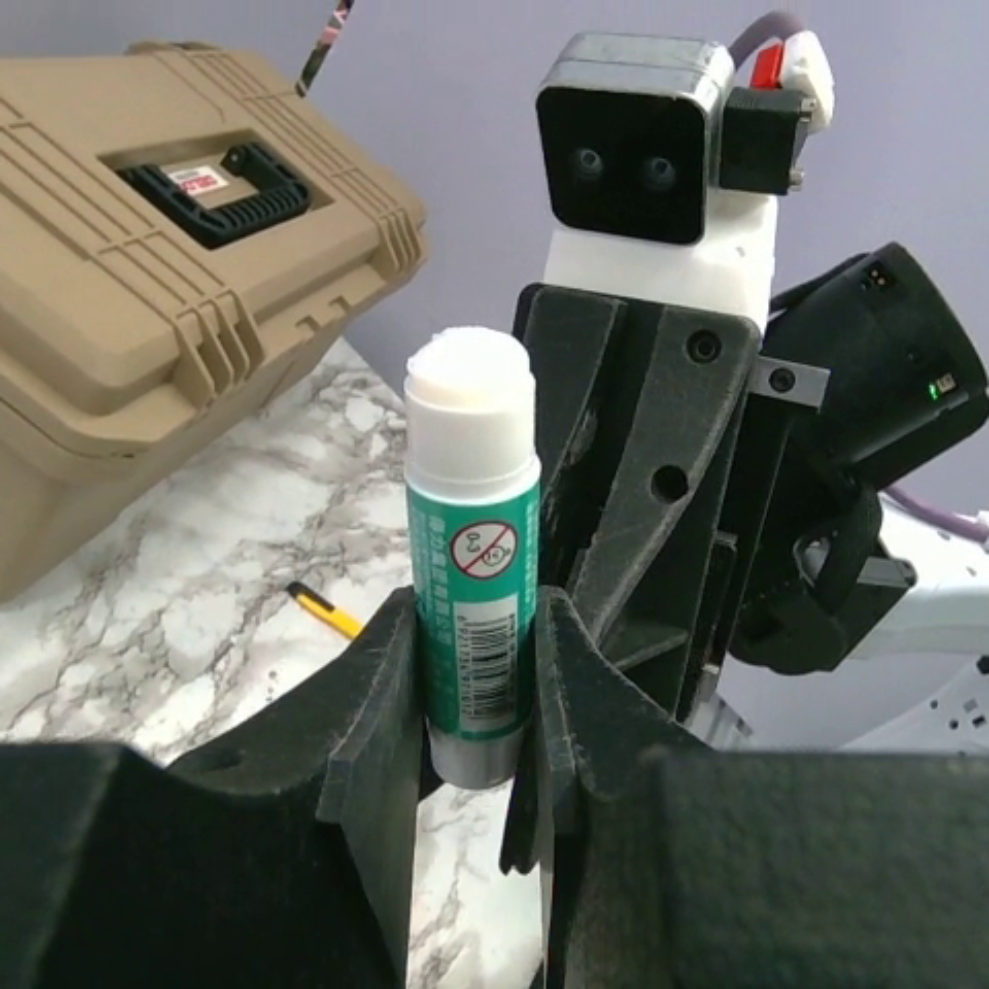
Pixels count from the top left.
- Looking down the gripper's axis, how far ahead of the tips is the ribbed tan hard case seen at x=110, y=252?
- 271 millimeters
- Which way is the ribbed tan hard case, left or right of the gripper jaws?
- left
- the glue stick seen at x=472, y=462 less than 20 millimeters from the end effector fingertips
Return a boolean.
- false
